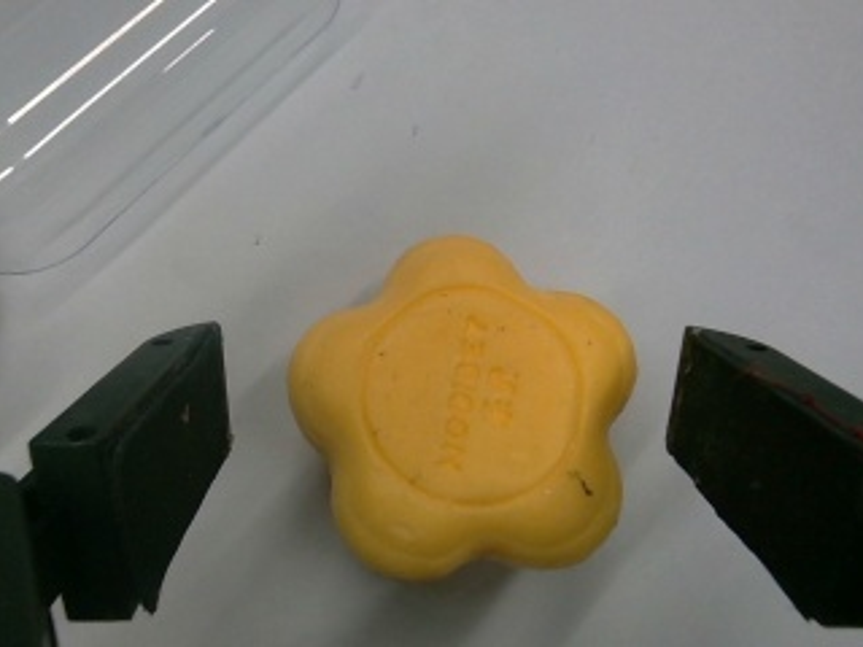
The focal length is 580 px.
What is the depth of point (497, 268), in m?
0.109
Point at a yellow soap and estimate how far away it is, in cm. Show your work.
Location: (462, 381)
Endpoints: (298, 422), (630, 388)
Span in the image = √((630 - 298)² + (422 - 388)²) = 334 px
Real span ≈ 6.0 cm
Depth = focal length · real span / span in the image = 580 · 6.0 / 334 = 10.4 cm
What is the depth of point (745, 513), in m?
0.078
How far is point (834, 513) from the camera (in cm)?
6.5
